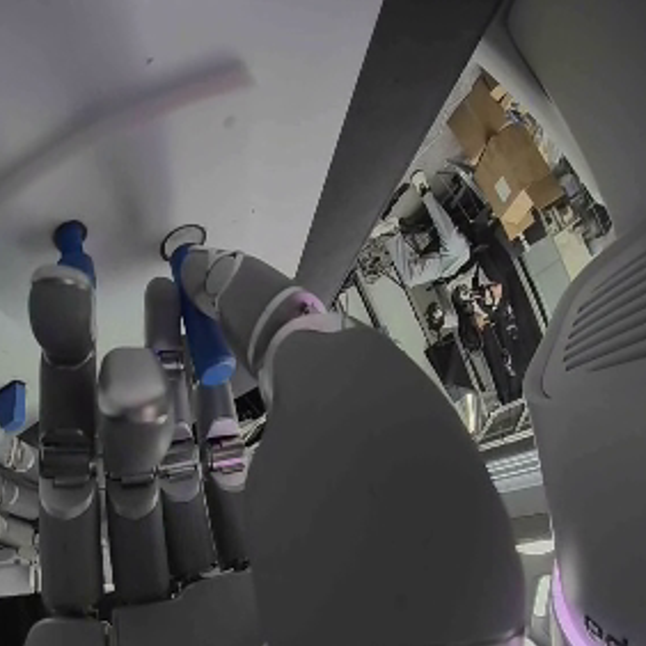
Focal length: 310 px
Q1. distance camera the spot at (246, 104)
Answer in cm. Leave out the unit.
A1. 9.3

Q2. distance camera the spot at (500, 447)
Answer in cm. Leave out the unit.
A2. 302.5

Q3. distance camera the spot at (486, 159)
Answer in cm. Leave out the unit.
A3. 185.4

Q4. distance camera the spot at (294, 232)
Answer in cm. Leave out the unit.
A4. 19.5

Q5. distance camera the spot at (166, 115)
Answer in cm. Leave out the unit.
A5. 7.7

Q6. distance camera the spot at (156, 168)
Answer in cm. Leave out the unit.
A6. 8.9

